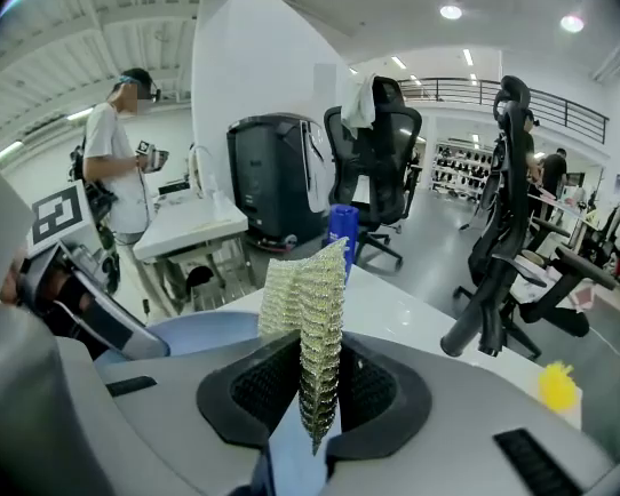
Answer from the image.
Straight-line distance, the surface at (283, 233) to the surface at (332, 328) in centimeters?
About 130.1 centimetres
Straight-line distance, the surface at (395, 122) to the surface at (320, 156) in centimeters?
About 80.5 centimetres
Straight-line distance, the surface at (249, 167) to the surface at (407, 153) in centimeters?
About 106.2 centimetres
